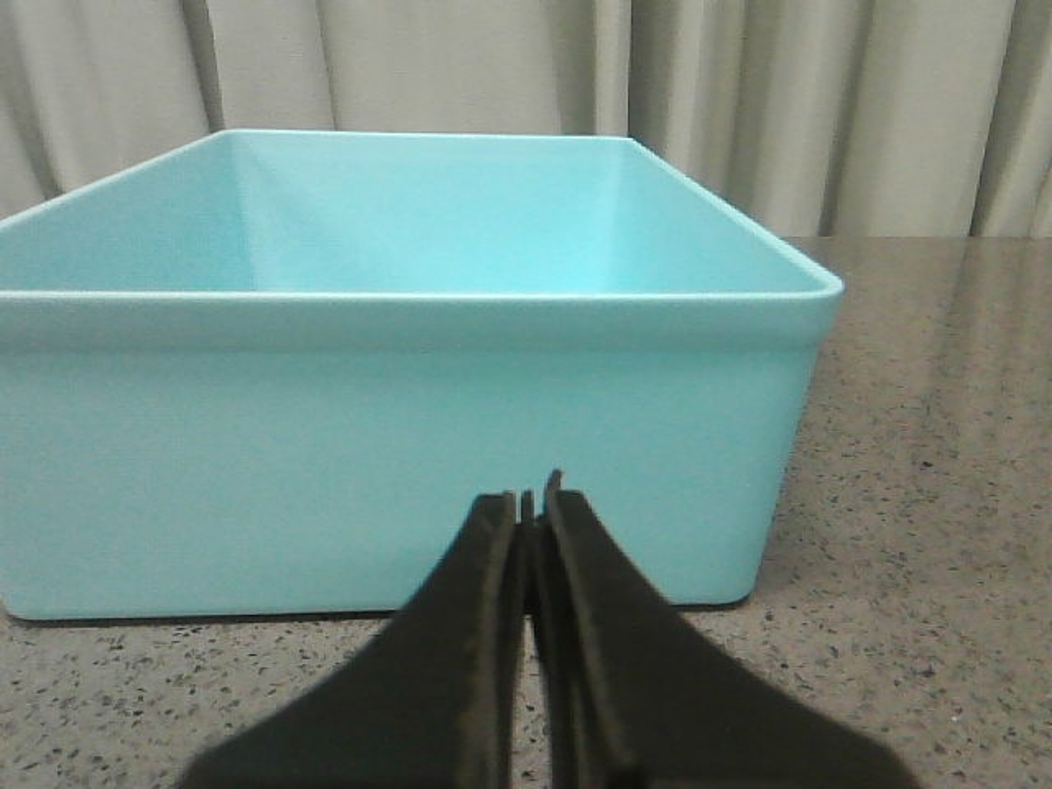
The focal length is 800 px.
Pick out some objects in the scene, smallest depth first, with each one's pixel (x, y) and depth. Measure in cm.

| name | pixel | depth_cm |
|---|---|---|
| light blue plastic bin | [242, 372] | 19.7 |
| beige curtain | [840, 117] | 69.4 |

